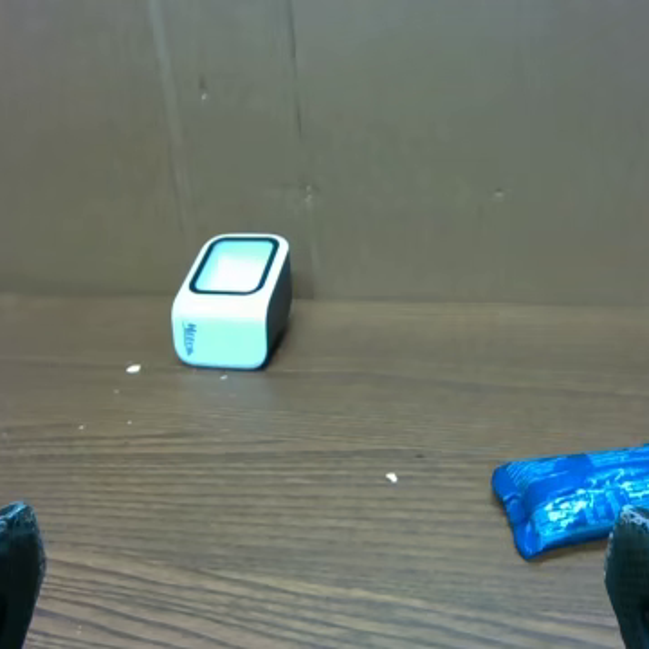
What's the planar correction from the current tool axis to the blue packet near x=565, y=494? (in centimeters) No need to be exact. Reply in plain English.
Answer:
The sideways and vertical offset from the gripper's axis to the blue packet near x=565, y=494 is 13 centimetres to the right and 15 centimetres down.
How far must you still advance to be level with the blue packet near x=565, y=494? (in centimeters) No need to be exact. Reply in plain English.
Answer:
The along-axis distance from the fingertips to the blue packet near x=565, y=494 works out to 18 centimetres.
